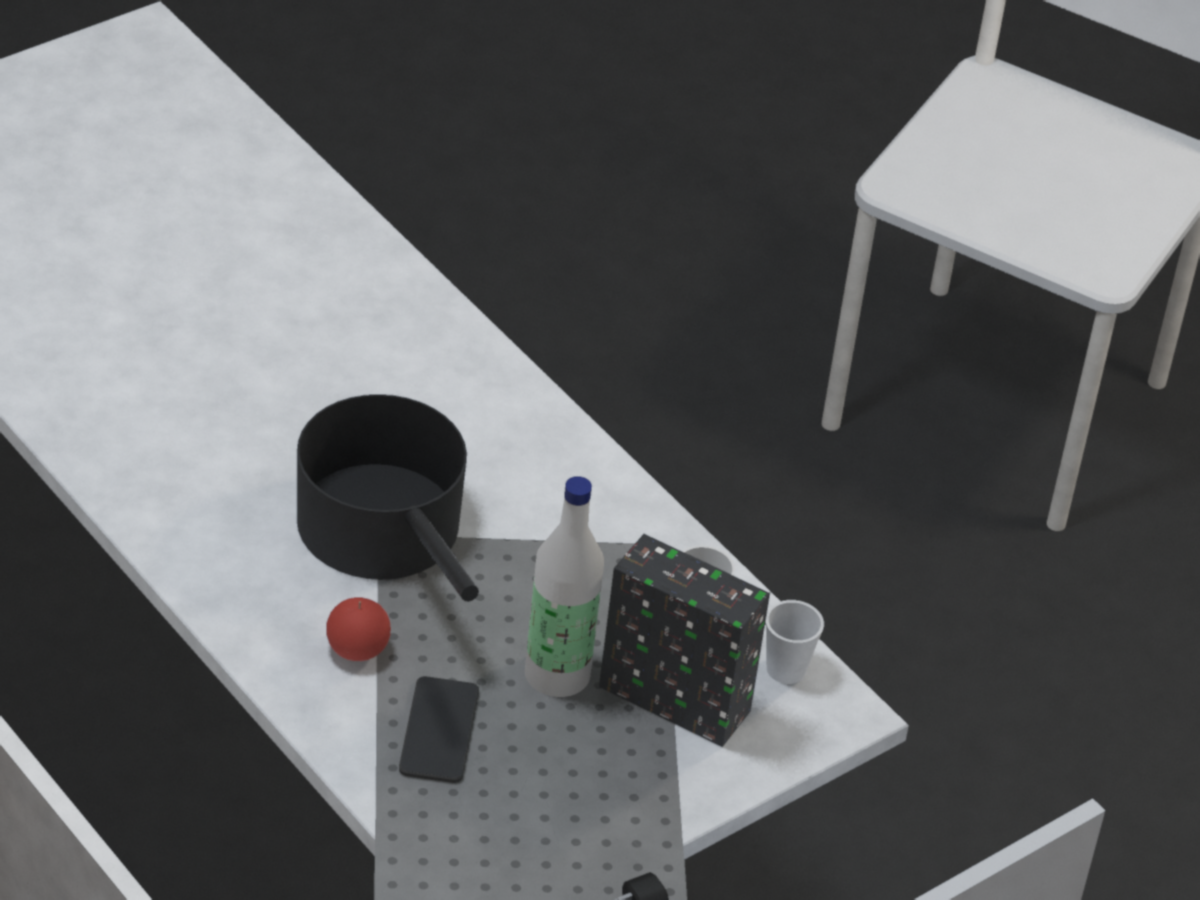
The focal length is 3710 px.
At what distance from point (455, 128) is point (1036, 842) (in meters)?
2.423

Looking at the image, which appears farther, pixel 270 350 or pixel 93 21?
pixel 93 21

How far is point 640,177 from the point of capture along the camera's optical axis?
19.809ft

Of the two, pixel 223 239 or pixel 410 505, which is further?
pixel 223 239

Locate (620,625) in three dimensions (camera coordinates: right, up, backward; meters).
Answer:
(0.023, -0.197, -4.170)

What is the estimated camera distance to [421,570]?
14.309ft

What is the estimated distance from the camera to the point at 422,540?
423.9 cm

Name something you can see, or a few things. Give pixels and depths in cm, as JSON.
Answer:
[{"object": "pot", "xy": [382, 489], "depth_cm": 445.3}, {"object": "bottle", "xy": [565, 599], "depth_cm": 412.8}]

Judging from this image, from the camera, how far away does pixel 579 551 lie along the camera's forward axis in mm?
4098

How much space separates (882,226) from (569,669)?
195.6 centimetres

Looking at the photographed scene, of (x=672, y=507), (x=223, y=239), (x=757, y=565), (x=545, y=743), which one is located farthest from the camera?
(x=757, y=565)

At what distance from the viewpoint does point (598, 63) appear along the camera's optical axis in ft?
20.498

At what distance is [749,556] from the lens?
542.5 cm

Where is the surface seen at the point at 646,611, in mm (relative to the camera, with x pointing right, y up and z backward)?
(52, -180, -4133)

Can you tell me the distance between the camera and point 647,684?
4206 mm

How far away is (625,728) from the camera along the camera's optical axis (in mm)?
4211

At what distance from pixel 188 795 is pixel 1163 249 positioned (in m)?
1.581

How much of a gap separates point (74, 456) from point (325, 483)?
30.4 centimetres
